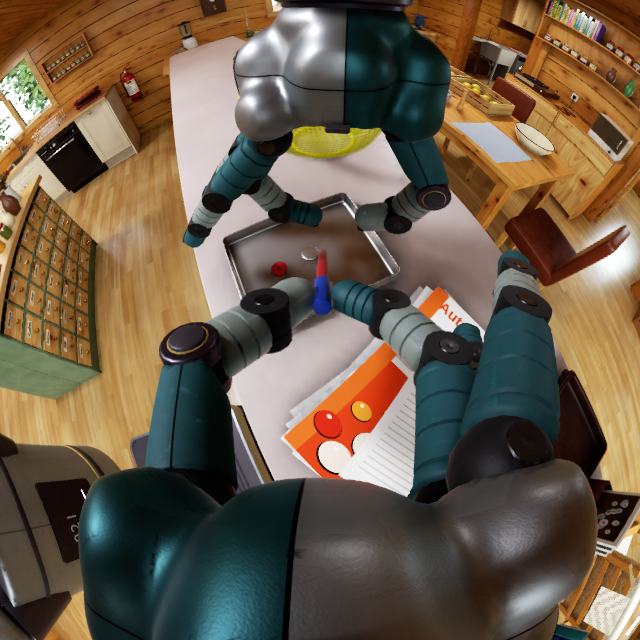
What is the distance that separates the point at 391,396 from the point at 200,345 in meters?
0.214

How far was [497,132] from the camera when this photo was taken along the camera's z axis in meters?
1.081

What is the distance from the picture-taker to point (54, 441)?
1.253 metres

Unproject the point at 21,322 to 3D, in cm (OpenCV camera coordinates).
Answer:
(-158.1, 1.3, 81.9)

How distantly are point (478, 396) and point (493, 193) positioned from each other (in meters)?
1.495

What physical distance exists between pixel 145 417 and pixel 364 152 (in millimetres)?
1717

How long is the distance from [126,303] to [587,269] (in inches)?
152.11

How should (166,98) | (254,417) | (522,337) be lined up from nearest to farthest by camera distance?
(522,337), (254,417), (166,98)

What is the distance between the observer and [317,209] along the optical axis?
0.283m

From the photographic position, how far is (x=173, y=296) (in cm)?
161.7

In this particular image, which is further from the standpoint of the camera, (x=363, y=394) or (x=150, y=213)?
(x=150, y=213)

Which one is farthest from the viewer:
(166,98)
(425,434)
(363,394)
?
(166,98)

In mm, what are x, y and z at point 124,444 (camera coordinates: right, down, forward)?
(-1231, 784, 1286)

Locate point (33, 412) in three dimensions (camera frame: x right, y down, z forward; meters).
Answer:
(-2.481, 0.801, 1.320)

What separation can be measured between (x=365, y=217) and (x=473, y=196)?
220.5cm

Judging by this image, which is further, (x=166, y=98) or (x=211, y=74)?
(x=166, y=98)

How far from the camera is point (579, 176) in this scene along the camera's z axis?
142.6 centimetres

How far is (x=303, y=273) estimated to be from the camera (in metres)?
0.360

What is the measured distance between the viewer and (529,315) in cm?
8.7

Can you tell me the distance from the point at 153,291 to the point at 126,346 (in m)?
0.423

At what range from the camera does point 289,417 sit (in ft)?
0.983

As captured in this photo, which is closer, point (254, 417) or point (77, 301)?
point (254, 417)

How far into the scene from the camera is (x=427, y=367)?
12.5 cm
